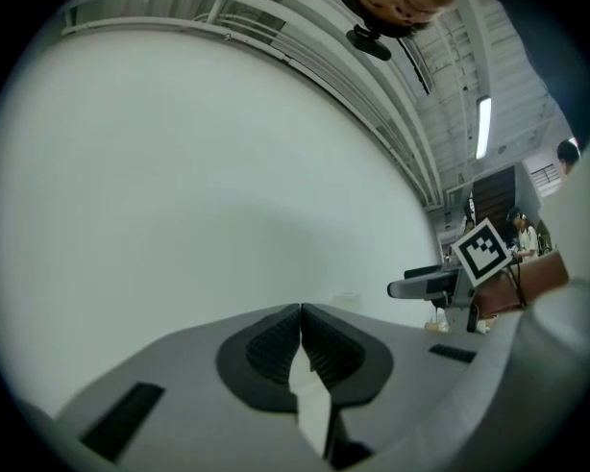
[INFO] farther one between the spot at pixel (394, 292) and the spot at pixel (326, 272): the spot at pixel (326, 272)
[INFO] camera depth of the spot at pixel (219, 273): 22.8cm
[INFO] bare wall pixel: (212, 181)
